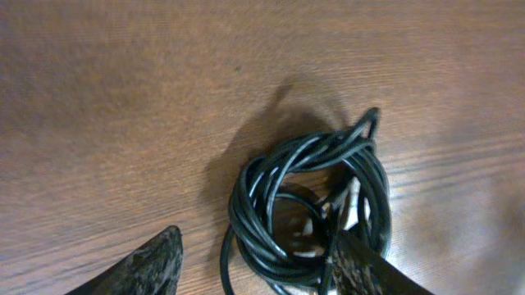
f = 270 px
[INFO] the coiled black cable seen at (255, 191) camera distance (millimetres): 165
